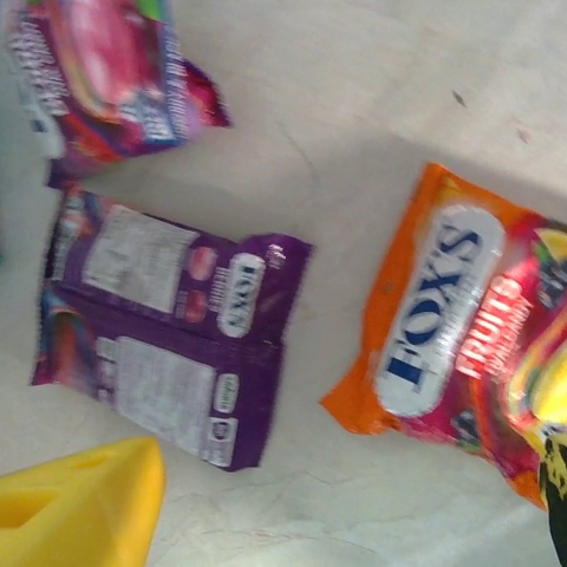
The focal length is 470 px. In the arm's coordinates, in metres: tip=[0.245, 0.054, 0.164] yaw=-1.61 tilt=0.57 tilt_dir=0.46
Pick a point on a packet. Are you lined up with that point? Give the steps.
Packet: pixel (520, 327)
Going straight down, the gripper lands at: (424, 374)
Gap right in the image ≈ 0.039 m
Gap up in the image ≈ 0.019 m
Image right, in the arm's axes = (cos(yaw), sin(yaw)) = (cos(-1.61), sin(-1.61)) = (-0.039, -0.999)
Image up, in the arm's axes = (-sin(yaw), cos(yaw)) = (0.999, -0.039)
Move = gap right · image right + gap up · image up = 0.039 · (-0.039, -0.999) + 0.019 · (0.999, -0.039) = (0.017, -0.040) m
Goal = tip + move = (0.245, 0.054) + (0.017, -0.040) = (0.262, 0.014) m
Distance to move = √(0.017² + (-0.040)²) = 0.043 m
Lined up (within 0.02 m)? 0.043 ≥ 0.02, so no
